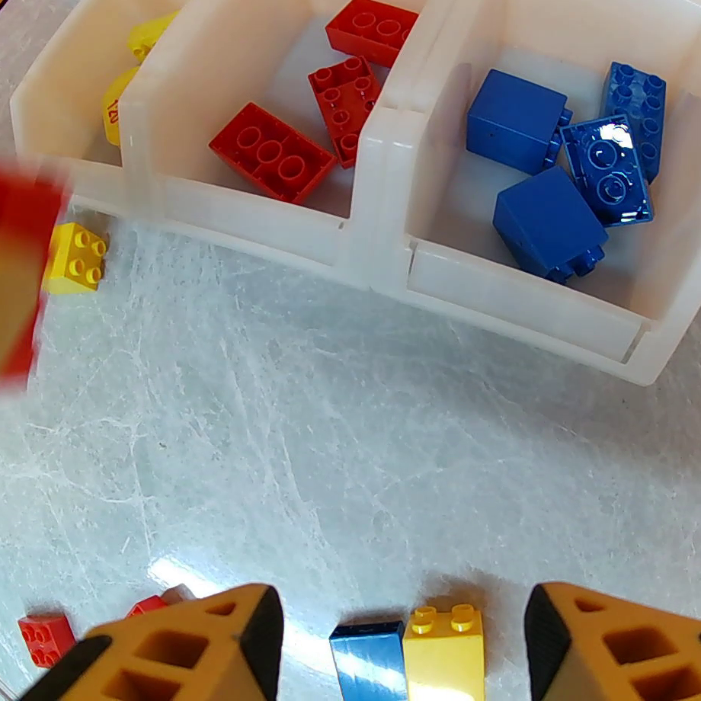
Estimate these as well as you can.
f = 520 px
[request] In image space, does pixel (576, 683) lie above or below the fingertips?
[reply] In the photo, pixel (576, 683) is below the fingertips.
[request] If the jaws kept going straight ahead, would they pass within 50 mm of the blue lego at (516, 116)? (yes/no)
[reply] No.
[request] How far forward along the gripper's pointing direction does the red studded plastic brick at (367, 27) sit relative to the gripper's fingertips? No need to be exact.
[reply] 228 mm ahead.
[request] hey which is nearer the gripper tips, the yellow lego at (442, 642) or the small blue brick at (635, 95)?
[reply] I'd say the yellow lego.
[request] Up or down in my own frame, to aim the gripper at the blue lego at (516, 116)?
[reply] In the gripper's own frame, pointing straight at the blue lego at (516, 116) requires the gripper to move up.
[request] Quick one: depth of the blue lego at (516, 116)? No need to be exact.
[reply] The depth is 204 mm.
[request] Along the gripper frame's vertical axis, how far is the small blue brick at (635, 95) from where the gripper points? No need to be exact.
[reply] You'd move 96 mm up.
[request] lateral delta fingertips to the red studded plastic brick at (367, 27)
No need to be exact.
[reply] Roughly 15 mm to the left.
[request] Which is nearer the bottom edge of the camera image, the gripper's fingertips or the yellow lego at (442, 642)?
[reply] The yellow lego at (442, 642) is closer to the bottom edge than the gripper's fingertips.
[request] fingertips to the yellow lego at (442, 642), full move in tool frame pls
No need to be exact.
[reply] Go 18 mm to the right, 100 mm down and 42 mm forward.
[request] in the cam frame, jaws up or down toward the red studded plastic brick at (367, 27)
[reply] The gripper should go up.
